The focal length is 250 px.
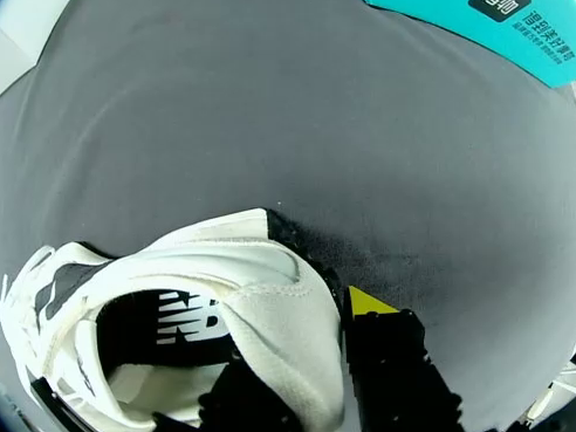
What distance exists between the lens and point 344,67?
0.520 feet

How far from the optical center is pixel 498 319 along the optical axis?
0.578 ft

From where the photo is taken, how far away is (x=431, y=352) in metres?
0.168

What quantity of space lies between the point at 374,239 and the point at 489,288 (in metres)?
0.148

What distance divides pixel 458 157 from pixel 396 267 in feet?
0.360

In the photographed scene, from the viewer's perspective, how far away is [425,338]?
0.549 ft

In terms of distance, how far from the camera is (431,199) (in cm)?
16.6

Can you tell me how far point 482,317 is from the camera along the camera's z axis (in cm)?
17.3

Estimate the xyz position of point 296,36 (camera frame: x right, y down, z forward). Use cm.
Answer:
(0.1, -13.8, 15.5)

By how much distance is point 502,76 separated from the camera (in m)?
0.175

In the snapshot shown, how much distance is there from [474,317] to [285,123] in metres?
0.243

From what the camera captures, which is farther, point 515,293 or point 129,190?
point 515,293

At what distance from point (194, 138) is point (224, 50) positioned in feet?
0.236

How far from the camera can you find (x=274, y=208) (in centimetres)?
15.6

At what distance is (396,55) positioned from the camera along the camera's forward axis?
0.532 ft

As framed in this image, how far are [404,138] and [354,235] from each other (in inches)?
3.28

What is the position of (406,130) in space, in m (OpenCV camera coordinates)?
(0.089, -0.065, 0.163)

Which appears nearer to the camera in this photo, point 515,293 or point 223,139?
point 223,139

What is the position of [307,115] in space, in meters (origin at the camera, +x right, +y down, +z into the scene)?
(0.012, -0.068, 0.157)

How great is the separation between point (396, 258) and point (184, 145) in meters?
0.167
